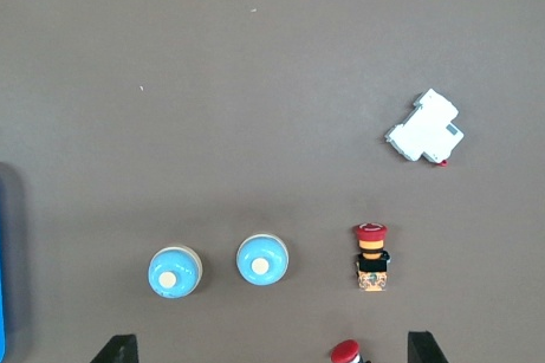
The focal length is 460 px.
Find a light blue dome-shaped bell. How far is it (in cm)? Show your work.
Position in the image: (261, 254)
Edge pixels: (237, 260), (287, 260)
Apparent size = 287 - 237 = 50 px
Real size ~ 6.0 cm
Distance from the camera = focal length * real size / apparent size = 460 * 6.0 / 50 = 55.2 cm
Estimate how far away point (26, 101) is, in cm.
56.6
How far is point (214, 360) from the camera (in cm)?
58.1
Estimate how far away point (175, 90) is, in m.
0.56
